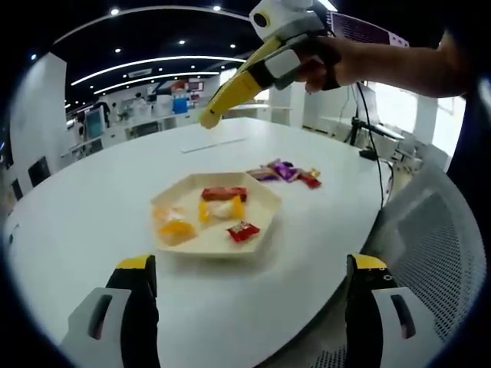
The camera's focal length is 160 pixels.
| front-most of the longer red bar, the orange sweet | orange sweet |
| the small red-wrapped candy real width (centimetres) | 3.6 |
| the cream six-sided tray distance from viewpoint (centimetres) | 29.4 |
